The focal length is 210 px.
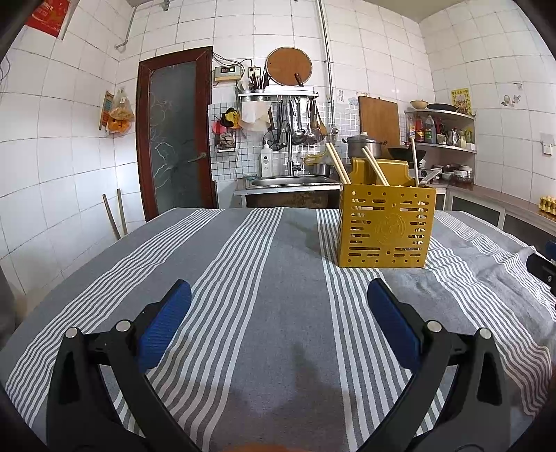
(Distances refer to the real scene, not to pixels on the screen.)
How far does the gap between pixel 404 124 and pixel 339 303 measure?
206.0 cm

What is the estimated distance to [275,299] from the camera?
0.805 feet

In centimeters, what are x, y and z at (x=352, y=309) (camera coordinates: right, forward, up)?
(8.5, 21.9, -10.0)

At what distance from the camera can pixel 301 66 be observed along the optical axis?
1.356 metres

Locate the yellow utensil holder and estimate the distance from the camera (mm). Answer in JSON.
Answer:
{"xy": [385, 226], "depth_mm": 286}

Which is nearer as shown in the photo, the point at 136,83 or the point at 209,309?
the point at 209,309

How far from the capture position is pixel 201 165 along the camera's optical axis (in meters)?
1.509

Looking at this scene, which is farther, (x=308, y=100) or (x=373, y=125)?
(x=373, y=125)

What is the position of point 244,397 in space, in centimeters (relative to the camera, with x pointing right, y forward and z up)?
(-2.5, 12.2, -13.5)

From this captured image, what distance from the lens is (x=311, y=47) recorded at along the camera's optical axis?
4.330ft

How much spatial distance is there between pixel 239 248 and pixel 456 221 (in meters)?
0.588

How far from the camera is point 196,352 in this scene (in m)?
0.164

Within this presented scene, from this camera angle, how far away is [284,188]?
41.41 inches

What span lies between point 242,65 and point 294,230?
59.00 inches

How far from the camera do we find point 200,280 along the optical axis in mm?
282

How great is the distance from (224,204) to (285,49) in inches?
53.24

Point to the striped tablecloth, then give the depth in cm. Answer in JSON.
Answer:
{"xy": [243, 278], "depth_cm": 29.0}

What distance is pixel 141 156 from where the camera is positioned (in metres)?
1.408
